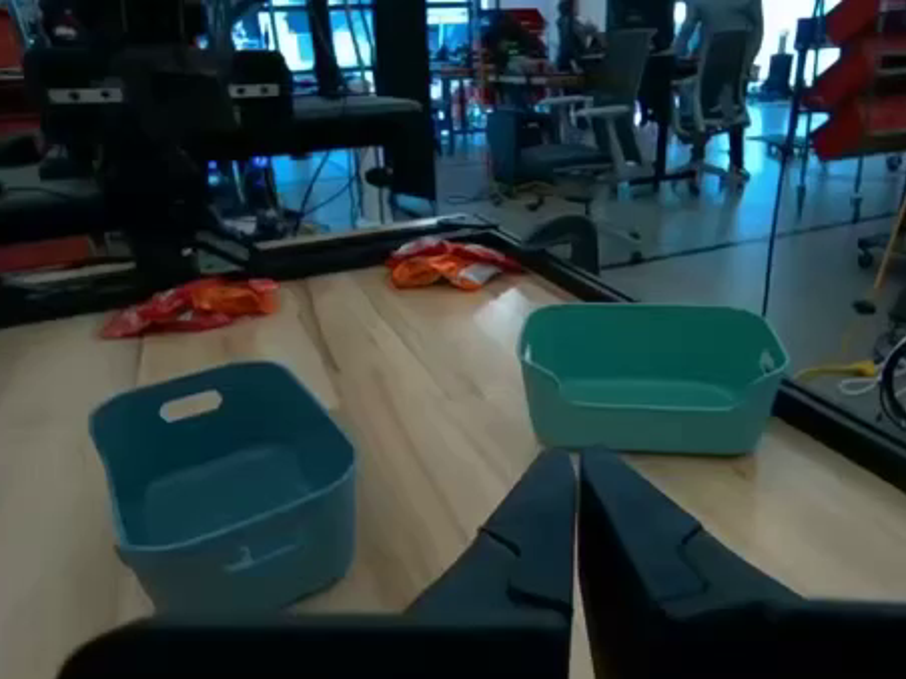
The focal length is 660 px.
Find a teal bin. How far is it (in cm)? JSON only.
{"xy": [652, 377], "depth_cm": 45.8}
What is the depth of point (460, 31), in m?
3.980
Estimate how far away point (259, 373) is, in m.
0.386
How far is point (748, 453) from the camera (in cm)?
38.4
